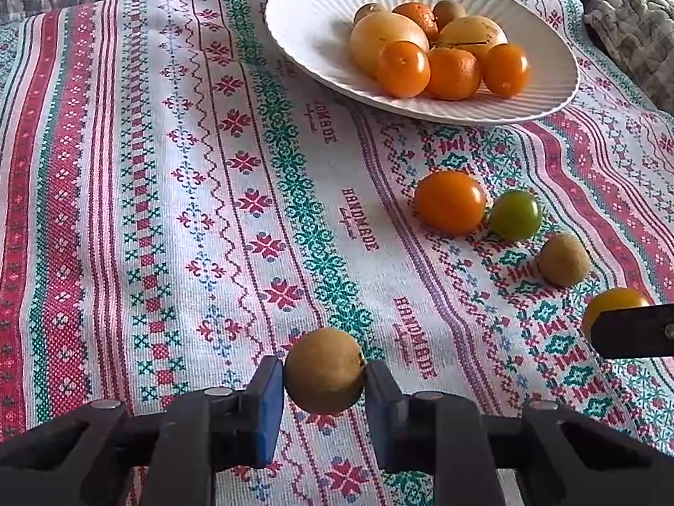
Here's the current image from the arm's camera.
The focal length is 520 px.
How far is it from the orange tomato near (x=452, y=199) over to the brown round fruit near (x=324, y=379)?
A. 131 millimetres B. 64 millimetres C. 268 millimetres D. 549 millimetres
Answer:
A. 131 millimetres
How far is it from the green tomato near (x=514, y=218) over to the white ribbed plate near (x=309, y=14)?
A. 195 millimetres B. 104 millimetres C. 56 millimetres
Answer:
A. 195 millimetres
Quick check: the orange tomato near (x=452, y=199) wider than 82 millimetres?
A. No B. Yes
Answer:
A. No
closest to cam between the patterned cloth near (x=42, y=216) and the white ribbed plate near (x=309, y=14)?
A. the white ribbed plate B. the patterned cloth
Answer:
B. the patterned cloth
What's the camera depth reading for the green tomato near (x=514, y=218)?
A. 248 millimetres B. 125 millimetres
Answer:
A. 248 millimetres
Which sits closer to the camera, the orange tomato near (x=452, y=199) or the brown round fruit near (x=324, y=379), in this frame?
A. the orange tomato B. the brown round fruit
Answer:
B. the brown round fruit
